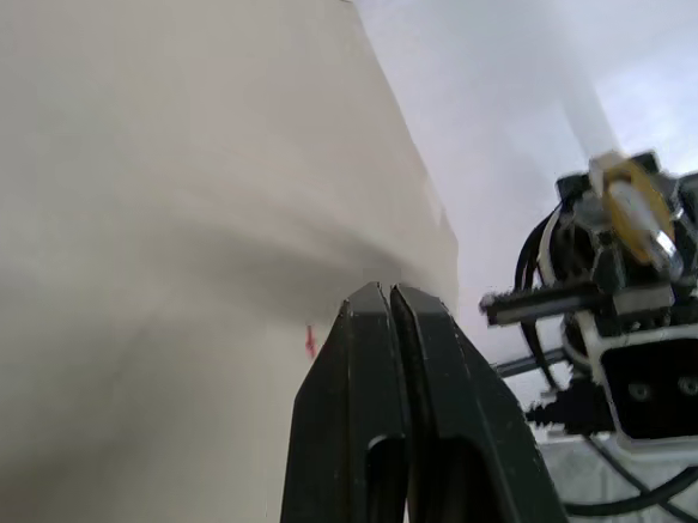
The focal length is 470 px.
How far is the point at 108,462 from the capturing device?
0.104m

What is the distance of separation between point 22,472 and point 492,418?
3.44 inches

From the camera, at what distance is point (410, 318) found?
0.257 ft

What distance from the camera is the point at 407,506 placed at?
7.0 cm

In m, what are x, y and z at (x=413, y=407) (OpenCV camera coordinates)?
(0.009, 0.020, 0.066)

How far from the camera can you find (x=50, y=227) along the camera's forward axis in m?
0.111

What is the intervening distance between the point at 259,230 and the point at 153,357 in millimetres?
87

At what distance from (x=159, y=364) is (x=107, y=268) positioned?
0.096 ft

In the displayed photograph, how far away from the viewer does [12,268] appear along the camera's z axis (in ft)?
0.325

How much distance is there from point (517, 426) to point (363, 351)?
24 mm

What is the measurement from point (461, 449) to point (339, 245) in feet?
0.740

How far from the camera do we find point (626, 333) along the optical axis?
0.186m

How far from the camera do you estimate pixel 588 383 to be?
0.650 ft

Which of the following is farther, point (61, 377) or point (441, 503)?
point (61, 377)

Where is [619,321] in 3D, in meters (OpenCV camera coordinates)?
(0.106, 0.024, 0.185)

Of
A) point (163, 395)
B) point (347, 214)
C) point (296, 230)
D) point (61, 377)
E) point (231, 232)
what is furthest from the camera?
point (347, 214)

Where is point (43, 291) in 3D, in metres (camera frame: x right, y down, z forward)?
(-0.068, 0.007, 0.104)

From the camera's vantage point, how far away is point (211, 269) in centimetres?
16.4

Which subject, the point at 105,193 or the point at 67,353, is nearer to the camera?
the point at 67,353

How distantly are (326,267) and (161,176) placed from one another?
0.114 metres

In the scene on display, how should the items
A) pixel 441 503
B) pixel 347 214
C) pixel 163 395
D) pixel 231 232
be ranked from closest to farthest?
pixel 441 503, pixel 163 395, pixel 231 232, pixel 347 214

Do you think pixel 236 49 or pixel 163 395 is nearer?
pixel 163 395

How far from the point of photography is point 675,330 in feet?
0.592
